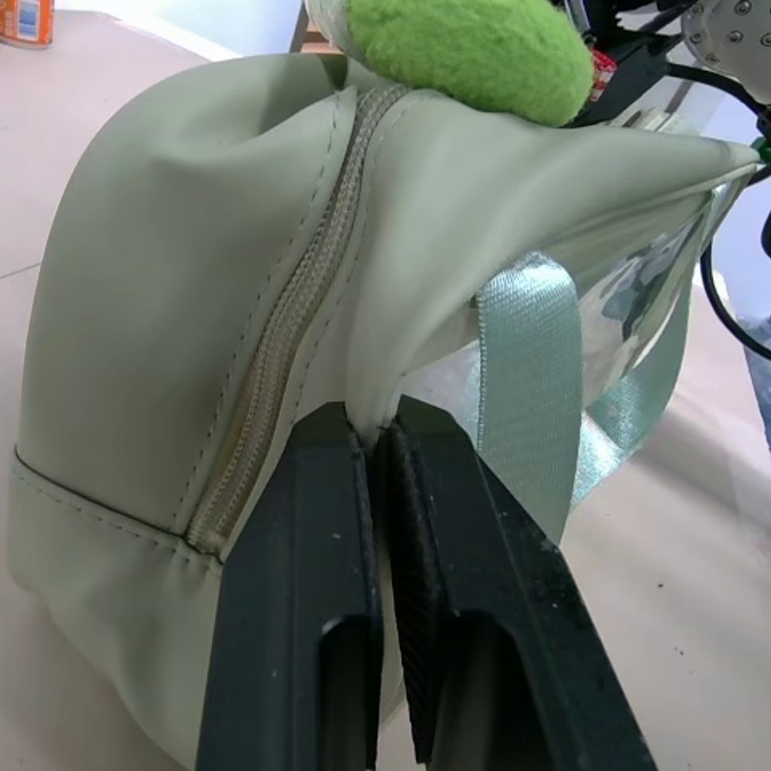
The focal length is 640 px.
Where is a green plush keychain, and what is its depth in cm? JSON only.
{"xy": [495, 55], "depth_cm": 11.3}
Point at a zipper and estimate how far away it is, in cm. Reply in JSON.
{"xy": [249, 437], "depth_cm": 11.4}
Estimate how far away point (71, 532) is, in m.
0.132
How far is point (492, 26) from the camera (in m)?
0.111
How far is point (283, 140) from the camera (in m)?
0.106
